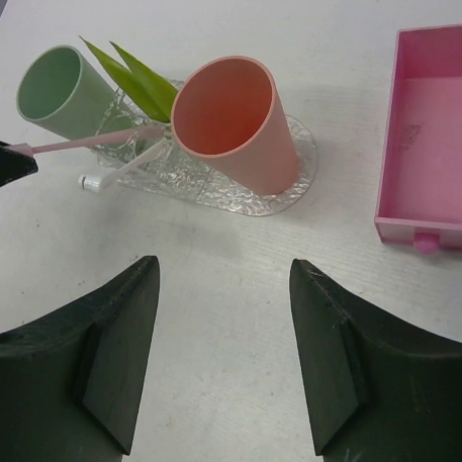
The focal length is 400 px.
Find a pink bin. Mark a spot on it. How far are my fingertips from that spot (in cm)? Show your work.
Where the fingertips would meet: pixel (222, 268), depth ≈ 14.9 cm
Pink bin: pixel (436, 188), depth ≈ 34.6 cm
Forward = object depth - fingertip depth = 34.6 - 14.9 = 19.7 cm
Right of the fingertips ≈ 18.3 cm
Down from the fingertips ≈ -4.4 cm
Straight-line distance = √(forward² + right² + down²) = √(19.7² + 18.3² + (-4.4)²) = 27.2 cm
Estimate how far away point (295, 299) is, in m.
0.135
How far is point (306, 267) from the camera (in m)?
0.130
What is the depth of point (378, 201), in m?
0.298
